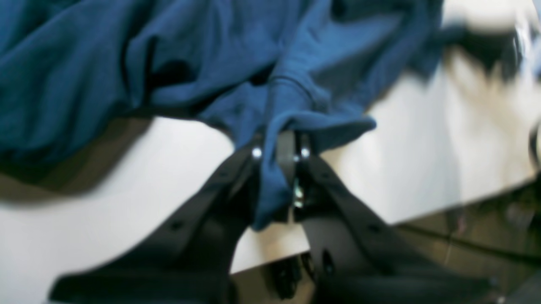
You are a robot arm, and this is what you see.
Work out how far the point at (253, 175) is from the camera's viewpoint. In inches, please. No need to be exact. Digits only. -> 4
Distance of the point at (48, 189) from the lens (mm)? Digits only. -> 170
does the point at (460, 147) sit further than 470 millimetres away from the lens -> No.
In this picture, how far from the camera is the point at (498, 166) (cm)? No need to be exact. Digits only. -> 29
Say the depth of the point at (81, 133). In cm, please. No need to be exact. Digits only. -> 14
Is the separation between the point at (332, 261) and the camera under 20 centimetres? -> Yes.
